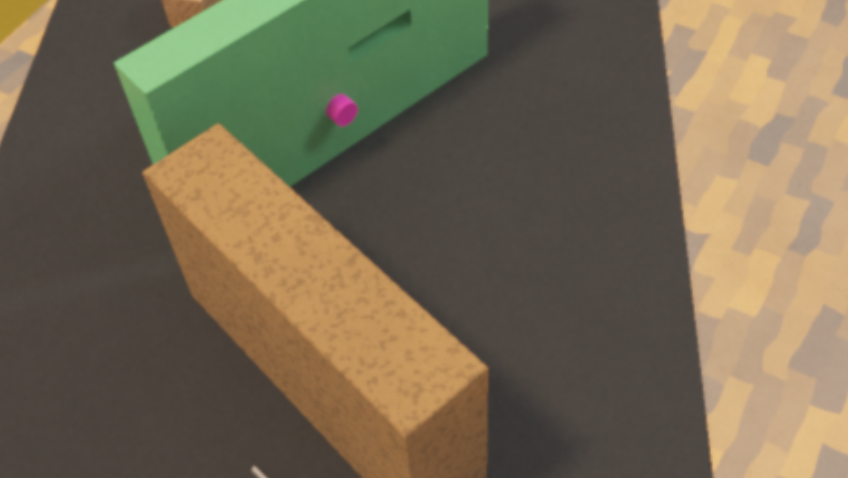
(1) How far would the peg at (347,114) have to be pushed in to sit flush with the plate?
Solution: approximately 1 cm
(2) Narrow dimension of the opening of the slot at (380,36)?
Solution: approximately 1 cm
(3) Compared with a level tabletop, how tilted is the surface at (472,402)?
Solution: approximately 90 deg
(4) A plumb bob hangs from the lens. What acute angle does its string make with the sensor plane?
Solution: approximately 53 deg
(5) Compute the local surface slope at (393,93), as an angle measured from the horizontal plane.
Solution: approximately 90 deg
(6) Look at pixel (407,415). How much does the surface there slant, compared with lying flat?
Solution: approximately 1 deg
